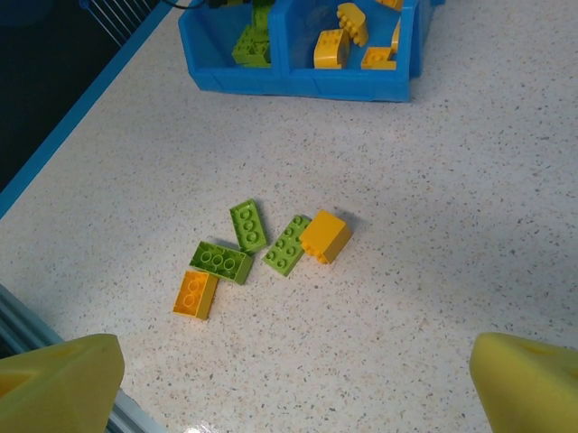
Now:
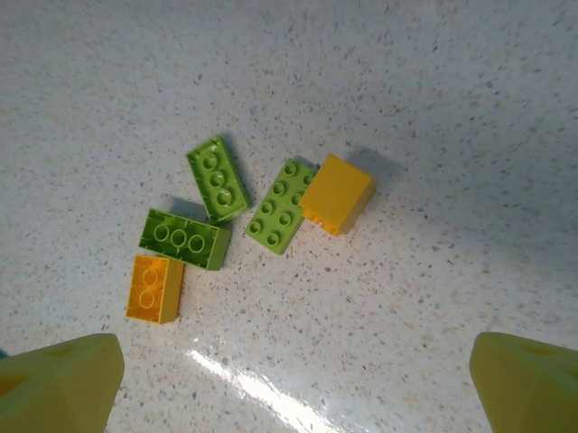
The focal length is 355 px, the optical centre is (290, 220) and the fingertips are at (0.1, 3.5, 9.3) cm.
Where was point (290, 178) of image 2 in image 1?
[296, 226]
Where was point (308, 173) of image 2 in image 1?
[307, 223]
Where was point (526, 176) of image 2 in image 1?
[444, 230]
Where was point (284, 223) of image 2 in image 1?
[289, 253]
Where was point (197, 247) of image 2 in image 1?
[229, 266]
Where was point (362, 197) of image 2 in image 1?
[340, 235]
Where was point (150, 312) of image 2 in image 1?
[190, 310]
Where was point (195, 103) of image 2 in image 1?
[239, 180]
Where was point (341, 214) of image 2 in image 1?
[325, 243]
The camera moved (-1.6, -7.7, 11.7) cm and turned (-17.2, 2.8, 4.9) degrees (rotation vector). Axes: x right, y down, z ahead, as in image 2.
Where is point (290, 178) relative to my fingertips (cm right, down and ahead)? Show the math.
Same point in image 1: (296, 226)
Lens distortion: small
With the camera's turn undone = (296, 226) rotated by (17.2, -2.8, -4.9) degrees = (274, 117)
Shift in y = 117 − 178 = -61 px
Pixels from centre = 117 − 220 = -103 px
Depth = (focal length × move down − pixels from centre × move ahead) / shift = (355 × (-7.7) − (-103) × 11.7) / (-61) = (-2733.5 − (-1205.1)) / (-61) = -1528.4 / (-61) = 25.1 cm
Right of the camera = (x − centre x) × depth / focal length = (290 − 290) × 25.1 / 355 = 0.0 cm
Down from the camera = (y − centre y) × depth / focal length = (178 − 220) × 25.1 / 355 = -3.0 cm
From the fingertips = (right, down, depth) − fingertips = (0.0, -3.0, 25.1) − (0.1, 3.5, 9.3) = (-0.1, -6.5, 15.8) cm
Between the fingers? no
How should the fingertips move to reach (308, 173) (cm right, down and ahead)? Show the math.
Same point in image 1: (307, 223)
Lens distortion: small
With the camera's turn undone = (307, 223) rotated by (17.2, -2.8, -4.9) degrees = (285, 113)
Shift in y = 113 − 173 = -60 px
Pixels from centre = 113 − 220 = -107 px
Depth = (focal length × move down − pixels from centre × move ahead) / shift = (355 × (-7.7) − (-107) × 11.7) / (-60) = (-2733.5 − (-1251.9)) / (-60) = -1481.6 / (-60) = 24.7 cm
Right of the camera = (x − centre x) × depth / focal length = (308 − 290) × 24.7 / 355 = 1.3 cm
Down from the camera = (y − centre y) × depth / focal length = (173 − 220) × 24.7 / 355 = -3.3 cm
From the fingertips = (right, down, depth) − fingertips = (1.3, -3.3, 24.7) − (0.1, 3.5, 9.3) = (1.2, -6.8, 15.4) cm
Between the fingers? no
